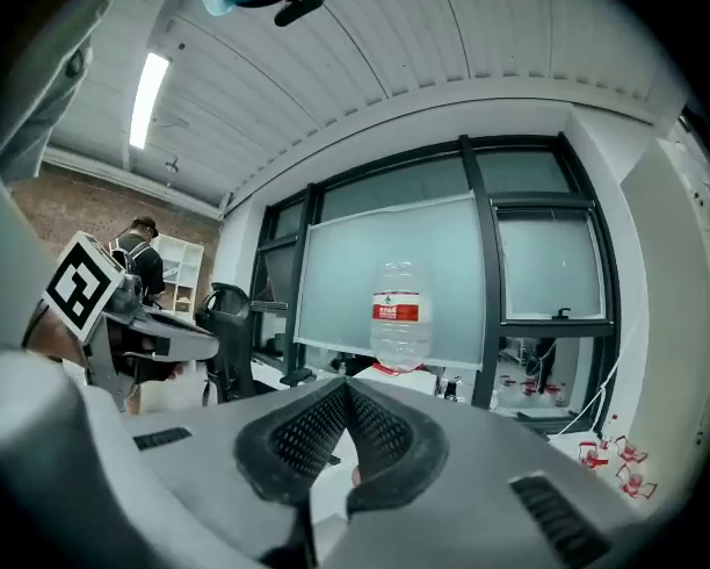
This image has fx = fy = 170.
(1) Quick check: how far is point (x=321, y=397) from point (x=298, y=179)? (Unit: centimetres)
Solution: roughly 223.2 cm
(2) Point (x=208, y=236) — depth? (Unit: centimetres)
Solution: Depth: 231.8 cm.
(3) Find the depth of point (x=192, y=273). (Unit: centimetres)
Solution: Somewhere near 197.4 cm.
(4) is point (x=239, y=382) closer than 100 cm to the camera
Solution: Yes
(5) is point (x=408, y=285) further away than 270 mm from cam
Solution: Yes
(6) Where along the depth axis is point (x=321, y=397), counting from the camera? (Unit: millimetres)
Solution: I'd say 81 mm.
